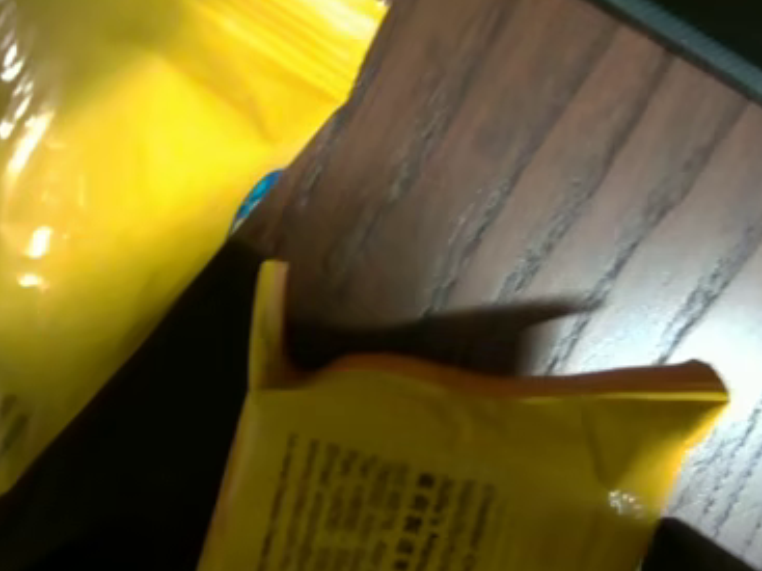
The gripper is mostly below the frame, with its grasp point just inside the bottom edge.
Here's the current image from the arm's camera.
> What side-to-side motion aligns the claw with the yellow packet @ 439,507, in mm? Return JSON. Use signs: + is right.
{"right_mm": 7}
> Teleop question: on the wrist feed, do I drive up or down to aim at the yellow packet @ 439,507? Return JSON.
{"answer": "up"}
